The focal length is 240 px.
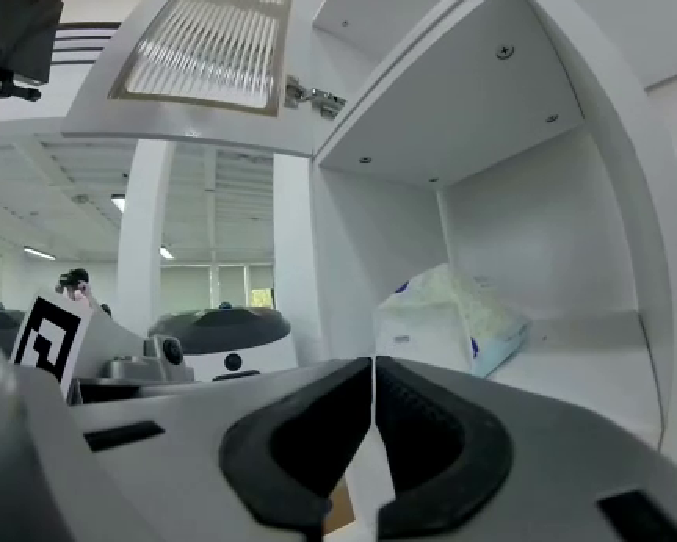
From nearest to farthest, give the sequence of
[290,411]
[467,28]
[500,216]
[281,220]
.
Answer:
[290,411] → [467,28] → [500,216] → [281,220]

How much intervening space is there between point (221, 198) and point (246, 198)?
0.320m

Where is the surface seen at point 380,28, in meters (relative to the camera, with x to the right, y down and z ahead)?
(0.063, -0.465, 0.313)

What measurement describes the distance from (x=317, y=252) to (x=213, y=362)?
0.614 metres

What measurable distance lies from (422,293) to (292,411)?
0.418 ft

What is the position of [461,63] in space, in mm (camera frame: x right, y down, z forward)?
(86, -152, 118)

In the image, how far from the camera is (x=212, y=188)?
101.79 inches

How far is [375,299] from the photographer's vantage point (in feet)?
0.932

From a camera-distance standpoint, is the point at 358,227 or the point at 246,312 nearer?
the point at 358,227

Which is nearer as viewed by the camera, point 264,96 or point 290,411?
point 290,411

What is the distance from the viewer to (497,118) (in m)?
0.175

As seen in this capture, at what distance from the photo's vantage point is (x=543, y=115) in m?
0.157

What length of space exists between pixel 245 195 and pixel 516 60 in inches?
123.20

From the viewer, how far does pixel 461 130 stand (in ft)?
0.657

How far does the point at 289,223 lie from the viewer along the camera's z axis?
1261 mm

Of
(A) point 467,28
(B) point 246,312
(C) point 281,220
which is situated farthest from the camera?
(C) point 281,220

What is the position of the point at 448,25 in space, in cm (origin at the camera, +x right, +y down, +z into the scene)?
(6.5, -15.6, 9.2)

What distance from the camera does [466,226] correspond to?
0.341 m

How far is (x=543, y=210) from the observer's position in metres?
0.230

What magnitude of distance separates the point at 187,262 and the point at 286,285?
433.5cm

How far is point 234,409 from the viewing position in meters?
0.062

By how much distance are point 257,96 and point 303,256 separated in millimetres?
818

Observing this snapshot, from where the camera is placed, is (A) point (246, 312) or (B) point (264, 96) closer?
(B) point (264, 96)
